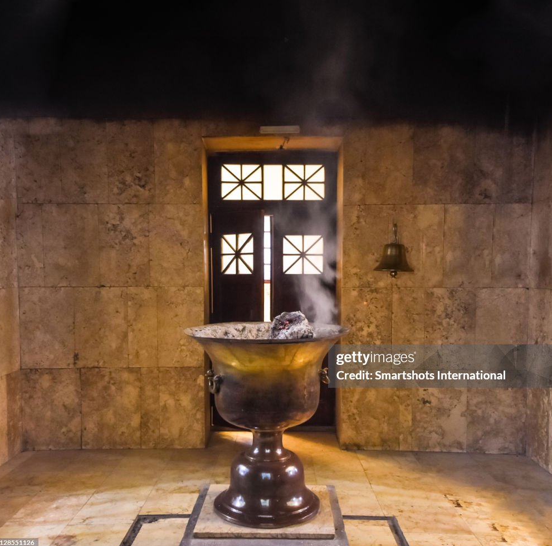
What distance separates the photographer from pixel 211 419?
604cm

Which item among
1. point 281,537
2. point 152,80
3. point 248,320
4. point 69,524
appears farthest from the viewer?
point 248,320

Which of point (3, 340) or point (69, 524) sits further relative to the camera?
point (3, 340)

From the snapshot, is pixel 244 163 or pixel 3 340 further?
pixel 244 163

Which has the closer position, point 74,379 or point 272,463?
point 272,463

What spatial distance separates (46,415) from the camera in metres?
5.28

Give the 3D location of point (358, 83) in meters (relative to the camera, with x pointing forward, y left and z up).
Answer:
(5.00, -0.91, 2.10)

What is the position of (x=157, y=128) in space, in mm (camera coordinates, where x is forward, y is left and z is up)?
(5220, 1375, 1675)

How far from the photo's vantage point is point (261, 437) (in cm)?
334

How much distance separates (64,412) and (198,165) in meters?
3.31

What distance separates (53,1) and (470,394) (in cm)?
582

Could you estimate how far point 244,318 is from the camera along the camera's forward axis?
235 inches

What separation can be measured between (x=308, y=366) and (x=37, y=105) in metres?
4.34

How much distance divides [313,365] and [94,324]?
10.3 ft

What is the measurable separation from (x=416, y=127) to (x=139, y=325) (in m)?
3.97

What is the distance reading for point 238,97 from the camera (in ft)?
16.4

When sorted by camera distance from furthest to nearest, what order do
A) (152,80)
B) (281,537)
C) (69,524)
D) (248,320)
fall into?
(248,320) > (152,80) > (69,524) > (281,537)

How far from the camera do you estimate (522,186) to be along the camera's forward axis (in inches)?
205

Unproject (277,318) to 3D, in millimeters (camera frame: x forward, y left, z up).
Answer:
(3577, -13, -361)

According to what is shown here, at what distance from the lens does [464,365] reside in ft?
17.3

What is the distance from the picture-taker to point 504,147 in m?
5.19

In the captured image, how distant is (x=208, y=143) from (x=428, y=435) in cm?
440

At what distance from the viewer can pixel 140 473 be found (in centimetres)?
463
